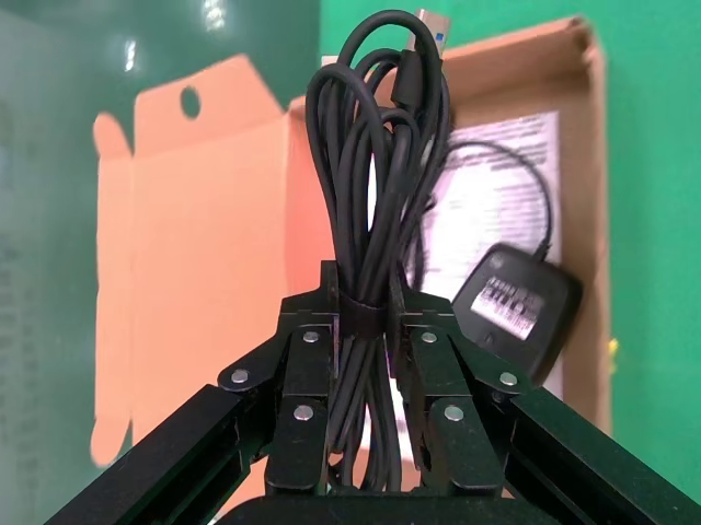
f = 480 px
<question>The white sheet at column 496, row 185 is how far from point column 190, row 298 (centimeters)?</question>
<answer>roughly 28.6 centimeters</answer>
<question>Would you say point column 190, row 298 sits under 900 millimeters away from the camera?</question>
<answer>yes</answer>
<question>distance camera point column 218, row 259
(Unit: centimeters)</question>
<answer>roughly 40.0 centimeters</answer>
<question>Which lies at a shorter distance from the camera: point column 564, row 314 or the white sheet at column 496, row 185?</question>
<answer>point column 564, row 314</answer>
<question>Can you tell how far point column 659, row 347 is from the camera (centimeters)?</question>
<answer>roughly 22.3 centimeters</answer>
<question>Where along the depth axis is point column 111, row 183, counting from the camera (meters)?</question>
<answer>roughly 0.505 meters</answer>
